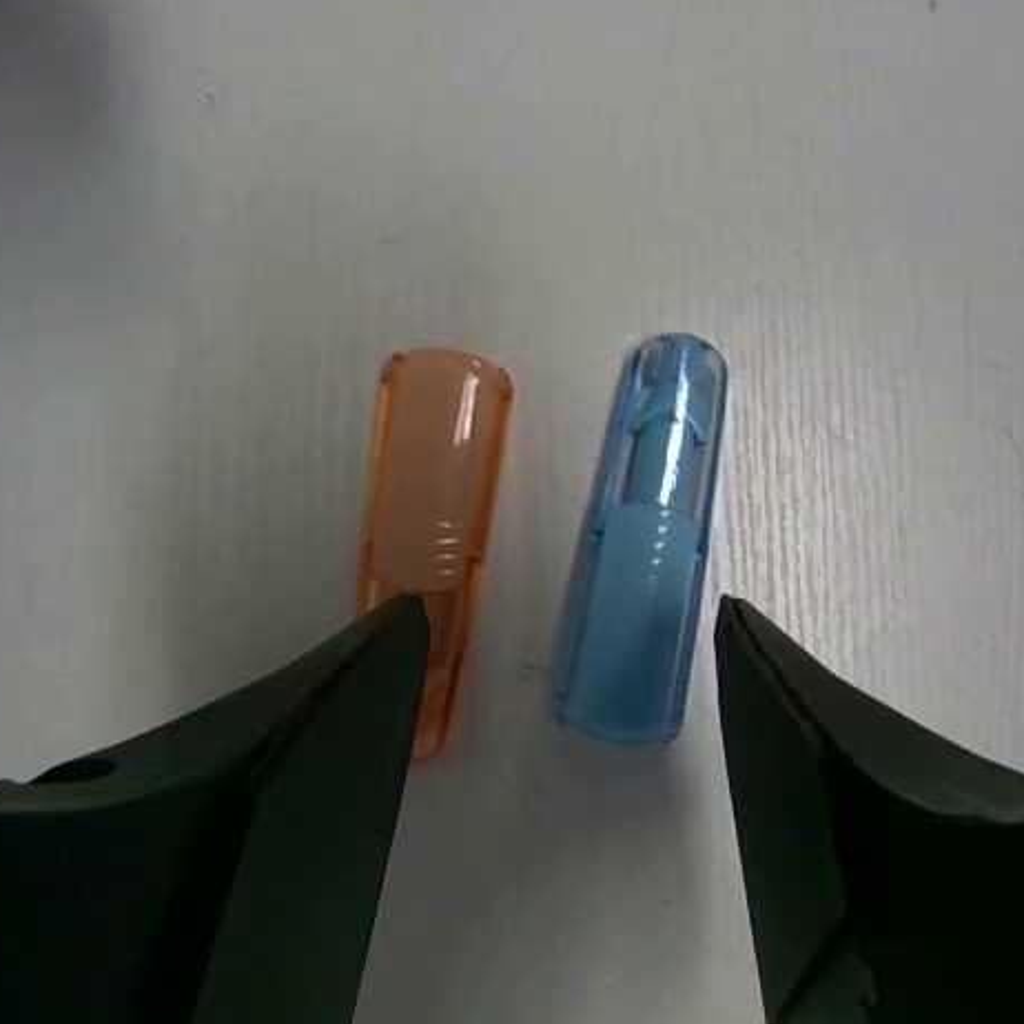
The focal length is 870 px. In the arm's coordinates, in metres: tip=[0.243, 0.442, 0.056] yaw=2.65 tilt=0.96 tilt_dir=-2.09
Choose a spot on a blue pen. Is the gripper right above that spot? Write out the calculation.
Blue pen: pixel (632, 615)
Where the gripper would land: (569, 613)
Error right in the picture ≈ 0.013 m
Error up in the picture ≈ 0.000 m
Picture right, in the arm's axes = (cos(yaw), sin(yaw)) = (cos(2.65), sin(2.65)) = (-0.882, 0.472)
Picture up, in the arm's axes = (-sin(yaw), cos(yaw)) = (-0.472, -0.882)
Move = error right * picture right + error up * picture up = 0.013 * (-0.882, 0.472) + 0.000 * (-0.472, -0.882) = (-0.011, 0.006) m
Goal = tip + move = (0.243, 0.442) + (-0.011, 0.006) = (0.232, 0.448) m
Length of the move = sqrt((-0.011)^2 + 0.006^2) = 0.013 m
Lined up (within 0.02 m)? 0.013 < 0.02, so yes
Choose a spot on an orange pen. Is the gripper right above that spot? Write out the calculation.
Orange pen: pixel (444, 400)
Where the gripper would land: (569, 613)
Error right in the picture ≈ -0.025 m
Error up in the picture ≈ 0.043 m
Picture right, in the arm's axes = (cos(yaw), sin(yaw)) = (cos(2.65), sin(2.65)) = (-0.882, 0.472)
Picture up, in the arm's axes = (-sin(yaw), cos(yaw)) = (-0.472, -0.882)
Move = error right * picture right + error up * picture up = -0.025 * (-0.882, 0.472) + 0.043 * (-0.472, -0.882) = (0.002, -0.050) m
Goal = tip + move = (0.243, 0.442) + (0.002, -0.050) = (0.245, 0.392) m
Length of the move = sqrt(0.002^2 + (-0.050)^2) = 0.050 m
Lined up (within 0.02 m)? 0.050 >= 0.02, so no
